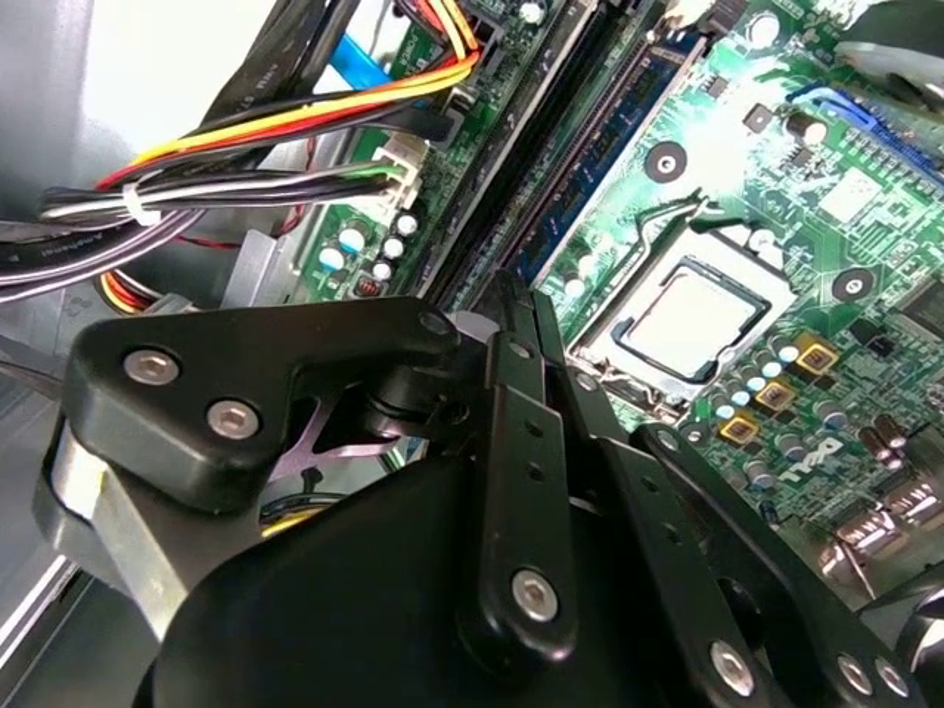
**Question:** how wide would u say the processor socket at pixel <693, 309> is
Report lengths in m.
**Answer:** ~0.06 metres

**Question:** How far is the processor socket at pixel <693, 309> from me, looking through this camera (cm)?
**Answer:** ~19 centimetres

